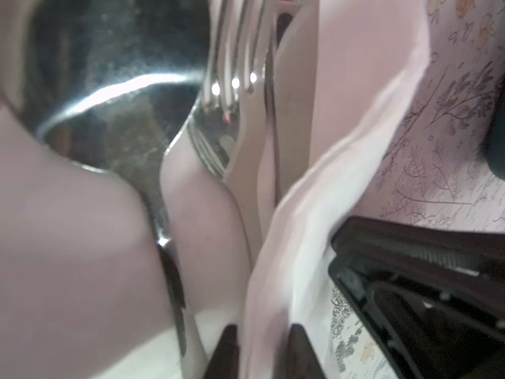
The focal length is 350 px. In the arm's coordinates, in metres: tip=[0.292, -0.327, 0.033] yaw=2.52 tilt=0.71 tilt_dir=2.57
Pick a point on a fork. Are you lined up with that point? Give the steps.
Fork: pixel (229, 120)
Where the gripper would land, going straight down: (217, 296)
Offset right in the picture ≈ 0.006 m
Offset up in the picture ≈ 0.053 m
Picture right, in the arm's axes = (cos(yaw), sin(yaw)) = (cos(2.52), sin(2.52)) = (-0.813, 0.582)
Picture up, in the arm's axes = (-sin(yaw), cos(yaw)) = (-0.582, -0.813)
Move = offset right * picture right + offset up * picture up = 0.006 * (-0.813, 0.582) + 0.053 * (-0.582, -0.813) = (-0.036, -0.040) m
Goal = tip + move = (0.292, -0.327) + (-0.036, -0.040) = (0.256, -0.367) m
Length of the move = sqrt((-0.036)^2 + (-0.040)^2) = 0.054 m
Lined up (within 0.02 m)? 0.054 >= 0.02, so no
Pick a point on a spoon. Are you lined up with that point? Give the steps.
Spoon: pixel (98, 19)
Where the gripper would land, going straight down: (217, 296)
Offset right in the picture ≈ -0.022 m
Offset up in the picture ≈ 0.079 m
Picture right, in the arm's axes = (cos(yaw), sin(yaw)) = (cos(2.52), sin(2.52)) = (-0.813, 0.582)
Picture up, in the arm's axes = (-sin(yaw), cos(yaw)) = (-0.582, -0.813)
Move = offset right * picture right + offset up * picture up = -0.022 * (-0.813, 0.582) + 0.079 * (-0.582, -0.813) = (-0.028, -0.077) m
Goal = tip + move = (0.292, -0.327) + (-0.028, -0.077) = (0.264, -0.404) m
Length of the move = sqrt((-0.028)^2 + (-0.077)^2) = 0.082 m
Lined up (within 0.02 m)? 0.082 >= 0.02, so no
